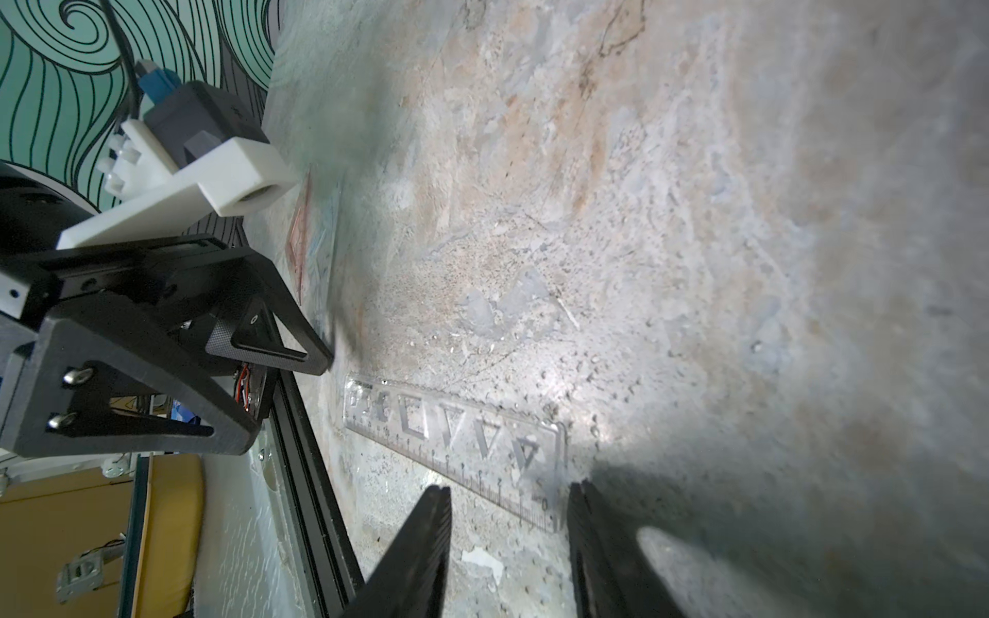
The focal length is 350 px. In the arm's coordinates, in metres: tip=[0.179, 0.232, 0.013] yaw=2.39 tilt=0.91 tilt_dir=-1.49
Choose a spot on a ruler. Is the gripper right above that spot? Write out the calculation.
Ruler: at (499, 453)
Where the gripper would land: (538, 486)
Error right in the picture ≈ -0.017 m
Error up in the picture ≈ 0.006 m
Picture right, in the arm's axes = (cos(yaw), sin(yaw)) = (cos(2.39), sin(2.39)) = (-0.731, 0.683)
Picture up, in the arm's axes = (-sin(yaw), cos(yaw)) = (-0.683, -0.731)
Move = error right × picture right + error up × picture up = -0.017 × (-0.731, 0.683) + 0.006 × (-0.683, -0.731) = (0.008, -0.016) m
Goal = tip + move = (0.179, 0.232) + (0.008, -0.016) = (0.187, 0.216) m
Length of the move = √(0.008² + (-0.016)²) = 0.018 m
Lined up (within 0.02 m)? 0.018 < 0.02, so yes
